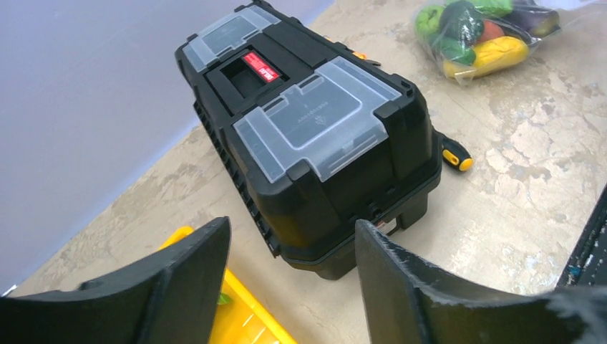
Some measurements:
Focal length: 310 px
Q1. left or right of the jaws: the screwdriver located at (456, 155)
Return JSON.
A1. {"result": "right"}

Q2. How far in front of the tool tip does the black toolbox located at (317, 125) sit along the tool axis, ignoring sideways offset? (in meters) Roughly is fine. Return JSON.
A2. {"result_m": 0.14}

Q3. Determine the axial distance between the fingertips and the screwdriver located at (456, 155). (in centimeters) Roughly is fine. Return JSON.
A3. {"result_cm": 22}

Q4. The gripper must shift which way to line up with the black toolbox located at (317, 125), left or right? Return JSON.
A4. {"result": "right"}

